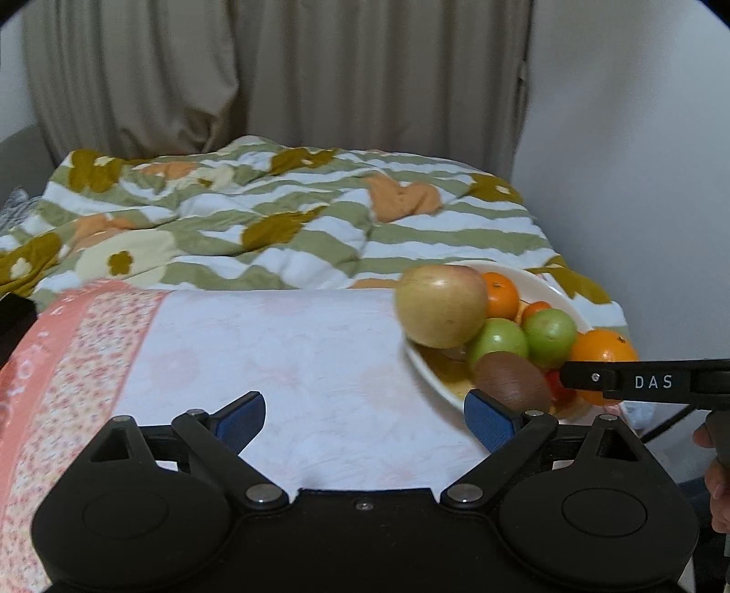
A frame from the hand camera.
From the viewpoint of this photo, the surface at <184, 152> is 44.8 inches away.
The range from the camera to the surface at <288, 111> is 45.9 inches.
The segment joining the surface at <184, 152> and the surface at <282, 320> has a length of 49.5 inches.
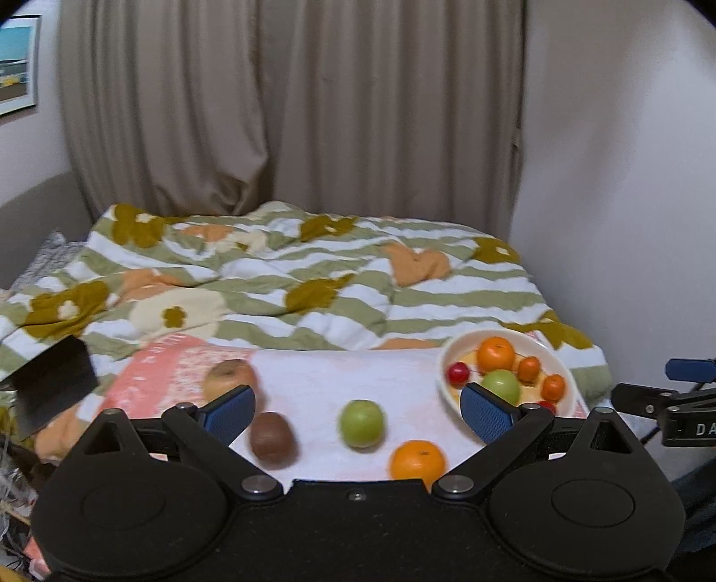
From the viewpoint of this photo, the surface at <141, 386> is 15.4 inches away.
The range from the camera to the surface at <353, 505> is 2.2 inches.
The segment joining the surface at <183, 284> and the surface at <142, 242> has a length of 10.6 inches.
